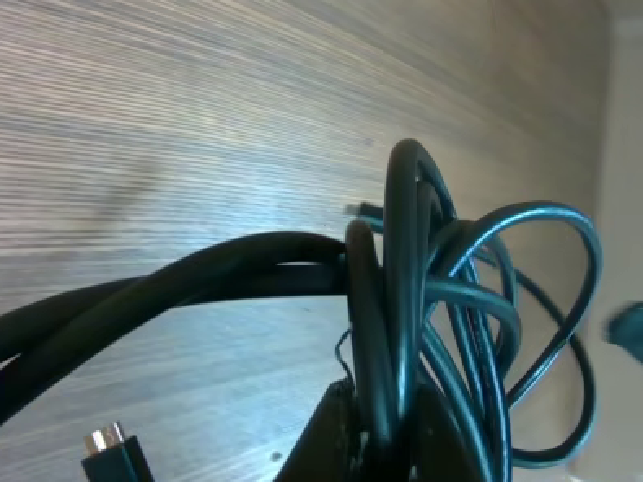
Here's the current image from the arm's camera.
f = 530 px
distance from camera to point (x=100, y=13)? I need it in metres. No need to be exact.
Approx. 0.25 m
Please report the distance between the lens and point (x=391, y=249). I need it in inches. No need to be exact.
Approx. 4 in
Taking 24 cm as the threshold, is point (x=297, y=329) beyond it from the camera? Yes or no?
Yes
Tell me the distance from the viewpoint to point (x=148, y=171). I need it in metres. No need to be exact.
Approx. 0.28 m
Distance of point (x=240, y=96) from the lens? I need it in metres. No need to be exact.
Approx. 0.31 m
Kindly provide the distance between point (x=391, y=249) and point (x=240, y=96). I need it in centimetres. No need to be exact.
Approx. 24 cm
